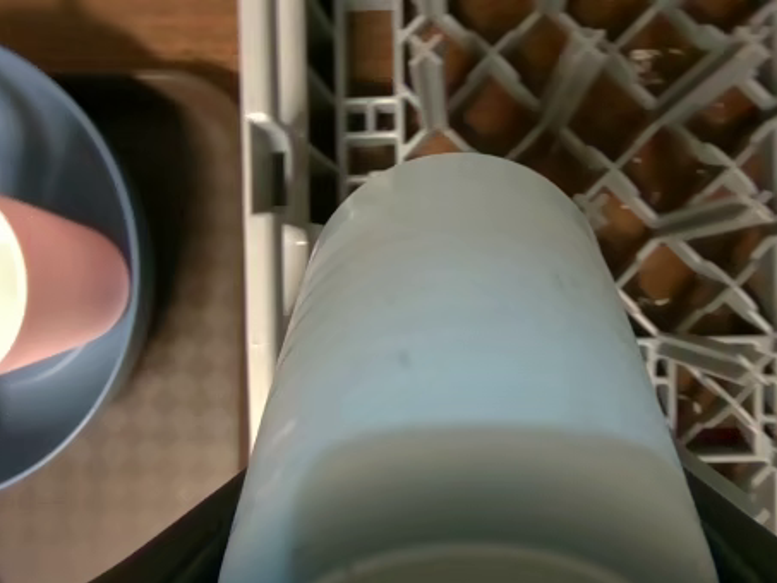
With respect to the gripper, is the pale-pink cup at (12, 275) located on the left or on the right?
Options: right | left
left
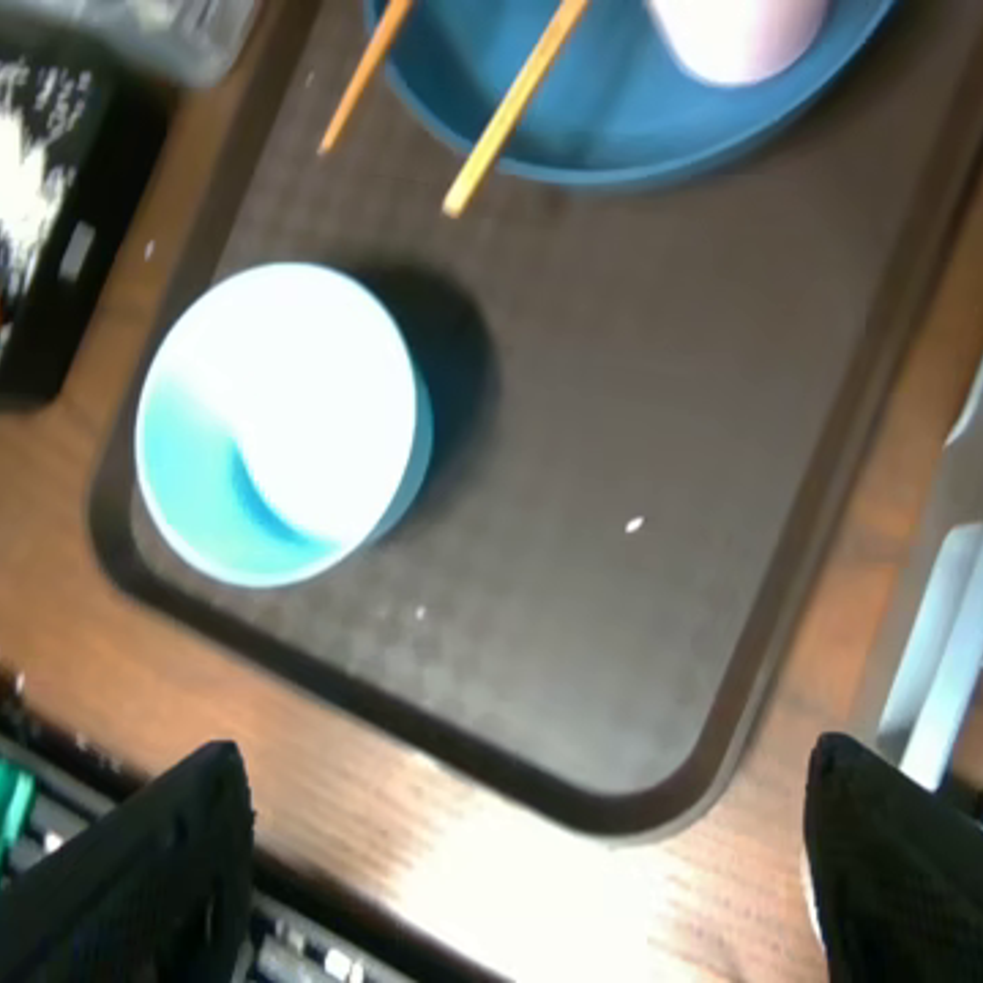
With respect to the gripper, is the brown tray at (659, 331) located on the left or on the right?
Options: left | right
right
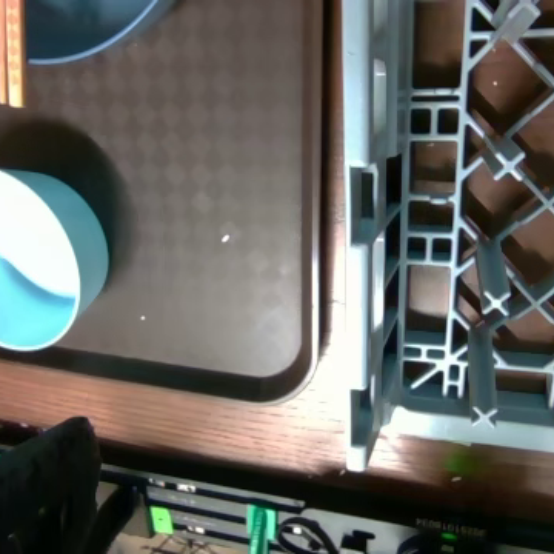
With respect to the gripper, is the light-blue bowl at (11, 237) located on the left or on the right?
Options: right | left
left
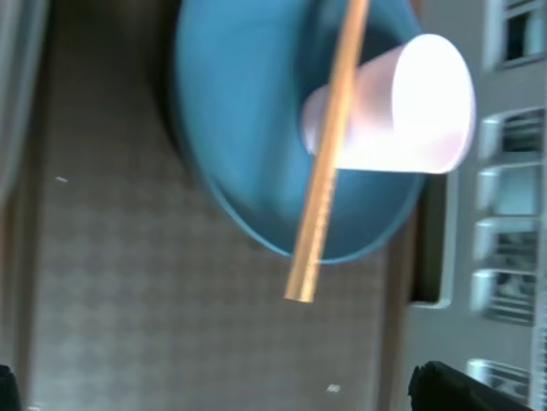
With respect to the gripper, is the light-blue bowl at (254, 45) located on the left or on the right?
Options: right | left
right
